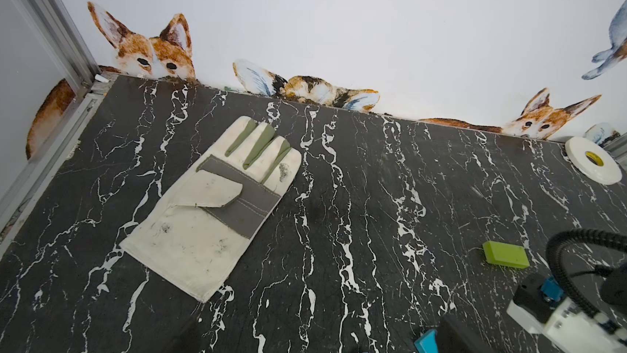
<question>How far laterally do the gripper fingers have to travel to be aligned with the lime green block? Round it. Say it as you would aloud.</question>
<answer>eleven inches to the right</answer>
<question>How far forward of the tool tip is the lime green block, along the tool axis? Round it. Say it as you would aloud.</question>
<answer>nine inches</answer>
